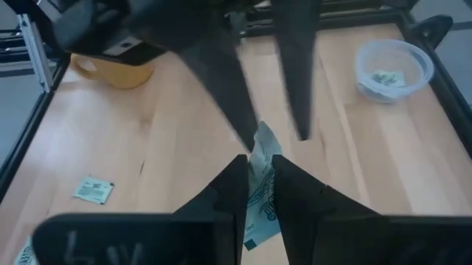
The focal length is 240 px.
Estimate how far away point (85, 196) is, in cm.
36.6
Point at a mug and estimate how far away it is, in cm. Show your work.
Position in the image: (125, 76)
Edge pixels: (73, 68), (149, 77)
Span in the image = √((149 - 73)² + (77 - 68)²) = 77 px
True span ≈ 14.1 cm
Depth = focal length × true span / span in the image = 240 × 14.1 / 77 = 43.9 cm
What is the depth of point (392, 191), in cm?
31.5
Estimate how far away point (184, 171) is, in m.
0.368
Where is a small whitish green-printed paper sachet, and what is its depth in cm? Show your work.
Position in the image: (94, 188)
Edge pixels: (90, 201), (97, 179)
Span in the image = √((97 - 90)² + (201 - 179)²) = 23 px
True span ≈ 3.4 cm
Depth = focal length × true span / span in the image = 240 × 3.4 / 23 = 35.5 cm
